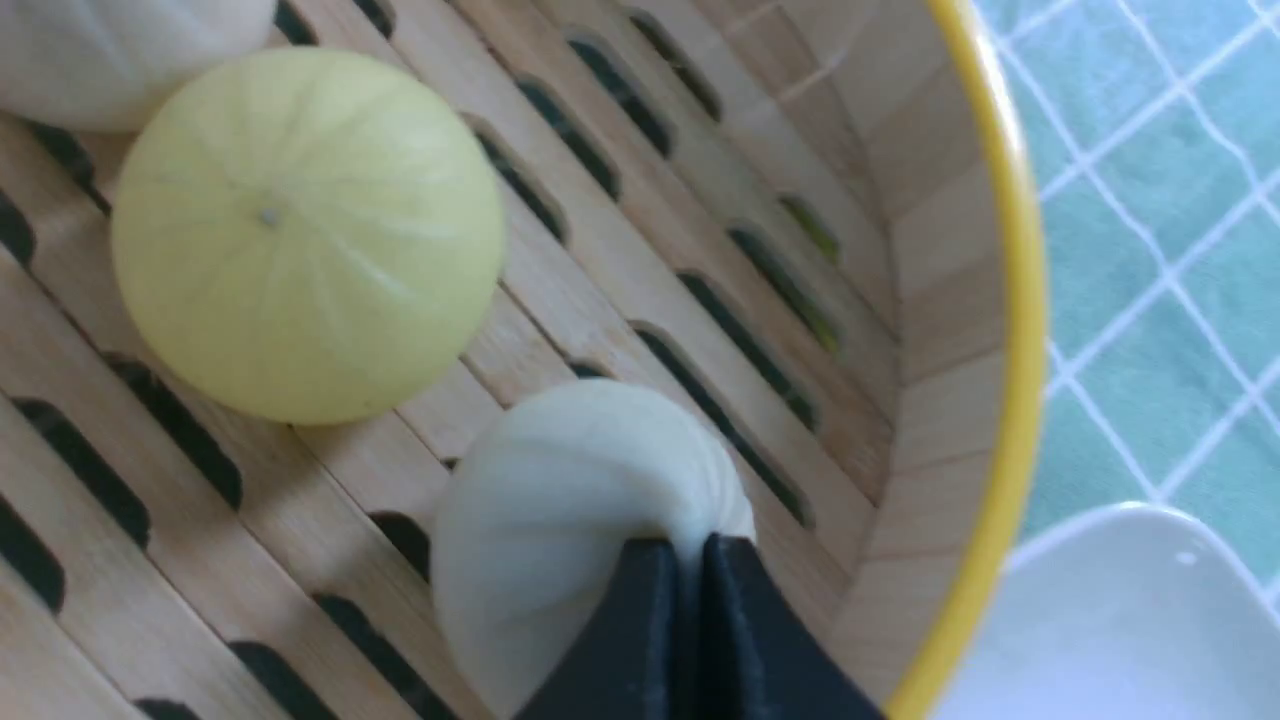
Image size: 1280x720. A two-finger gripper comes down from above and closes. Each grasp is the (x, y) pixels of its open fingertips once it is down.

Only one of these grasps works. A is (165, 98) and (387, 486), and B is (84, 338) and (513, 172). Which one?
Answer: B

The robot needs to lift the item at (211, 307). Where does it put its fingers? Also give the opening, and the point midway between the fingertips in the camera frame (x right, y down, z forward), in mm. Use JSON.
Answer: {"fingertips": [[46, 296], [558, 247]], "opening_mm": 78, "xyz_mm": [-52, -16, 146]}

